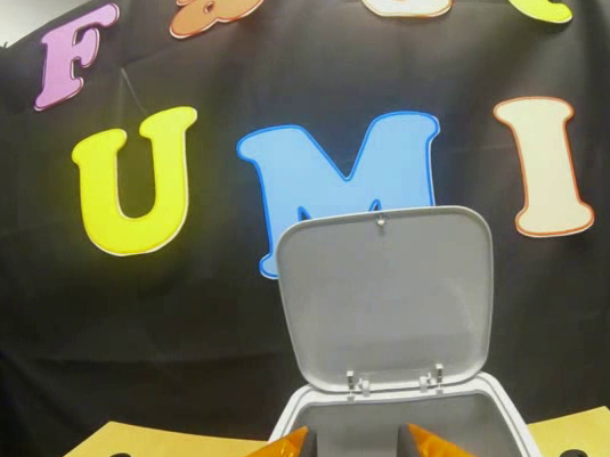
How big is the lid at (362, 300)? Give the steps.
True size ~ 19.0 cm
Edges: (284, 307), (491, 291)
Apparent size = sqrt((491 - 284)**2 + (307 - 291)**2) = 208 px
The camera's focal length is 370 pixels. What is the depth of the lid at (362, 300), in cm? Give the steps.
Depth = focal length * true size / apparent size = 370 * 19.0 / 208 = 33.8 cm
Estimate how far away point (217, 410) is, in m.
0.674
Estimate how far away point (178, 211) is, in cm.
59.4
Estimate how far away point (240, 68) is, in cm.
54.6
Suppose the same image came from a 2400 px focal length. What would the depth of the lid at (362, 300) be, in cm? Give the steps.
Depth = focal length * true size / apparent size = 2400 * 19.0 / 208 = 219.2 cm
